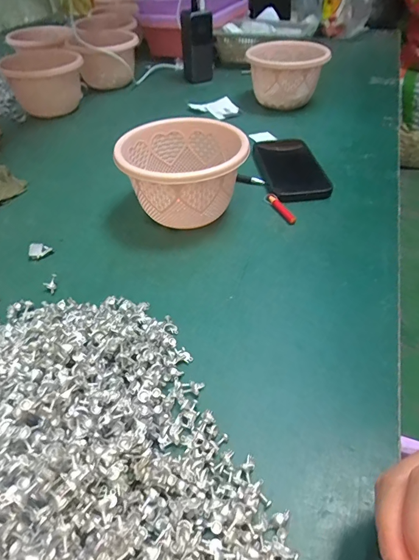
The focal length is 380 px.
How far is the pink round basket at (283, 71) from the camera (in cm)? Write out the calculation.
Opposite edges: (245, 56), (331, 56)
True size ~ 16.1 cm
Apparent size = 331 - 245 = 86 px
Distance = focal length * true size / apparent size = 380 * 16.1 / 86 = 71.1 cm
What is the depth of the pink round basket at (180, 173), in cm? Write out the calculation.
Opposite edges: (112, 155), (249, 155)
True size ~ 16.3 cm
Apparent size = 249 - 112 = 137 px
Distance = focal length * true size / apparent size = 380 * 16.3 / 137 = 45.2 cm
